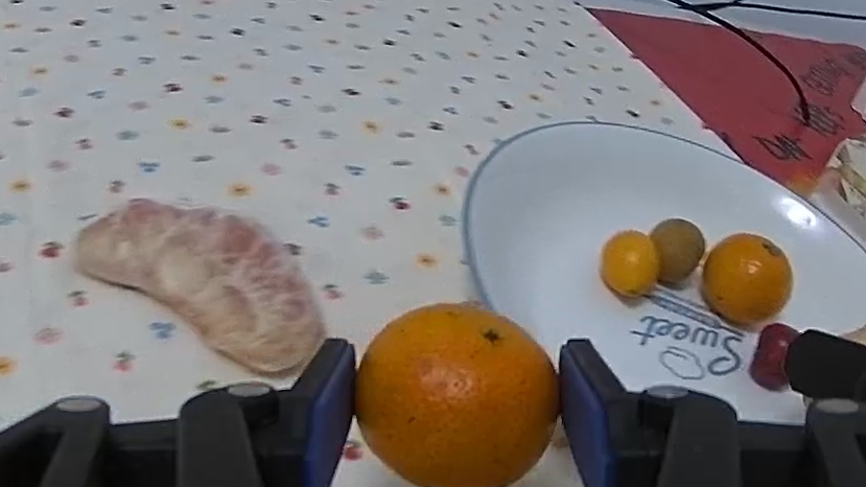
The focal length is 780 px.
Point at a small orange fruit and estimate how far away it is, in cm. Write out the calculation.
Location: (629, 264)
Opposite edges: (630, 230), (630, 297)
Apparent size = 297 − 230 = 67 px
True size ≈ 2.7 cm
Depth = focal length × true size / apparent size = 780 × 2.7 / 67 = 31.4 cm
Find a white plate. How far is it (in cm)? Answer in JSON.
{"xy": [542, 203], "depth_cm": 31.9}
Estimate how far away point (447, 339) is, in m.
0.141
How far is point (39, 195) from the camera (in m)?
0.266
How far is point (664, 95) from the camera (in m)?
0.493
